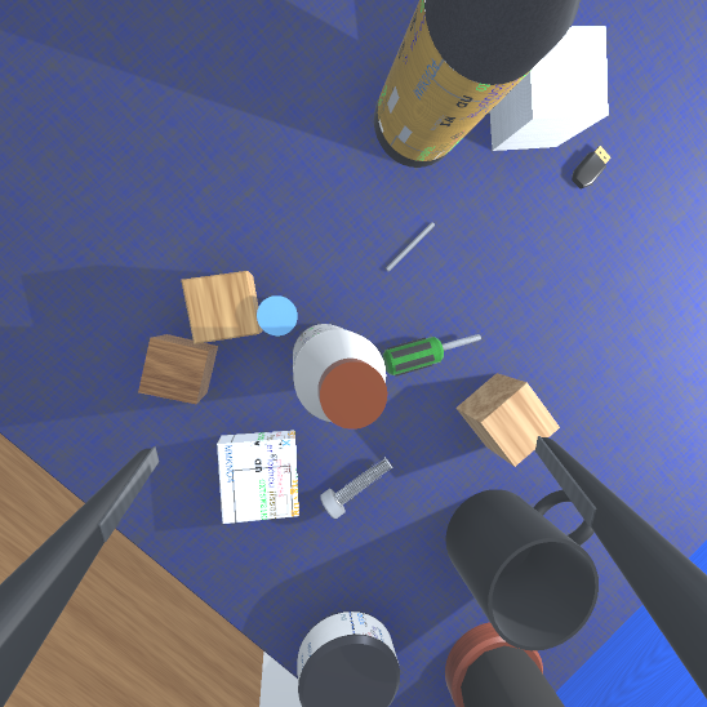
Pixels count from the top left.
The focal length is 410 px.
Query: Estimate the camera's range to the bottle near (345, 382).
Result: 17.8 centimetres
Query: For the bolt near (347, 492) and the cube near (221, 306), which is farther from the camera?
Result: the bolt
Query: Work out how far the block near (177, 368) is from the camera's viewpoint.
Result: 28.2 centimetres
